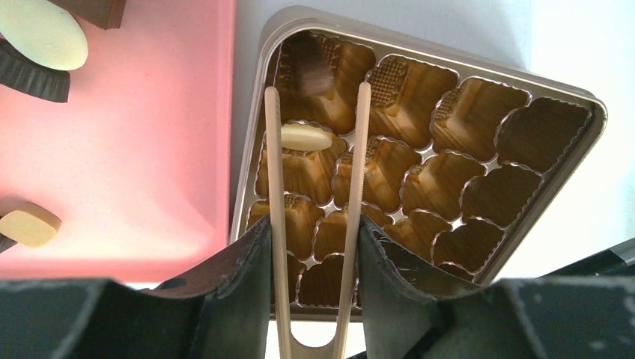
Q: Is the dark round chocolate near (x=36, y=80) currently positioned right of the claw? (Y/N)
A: N.
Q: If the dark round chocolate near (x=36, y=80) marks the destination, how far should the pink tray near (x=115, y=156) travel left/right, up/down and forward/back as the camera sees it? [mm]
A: left: 9; up: 33; back: 44
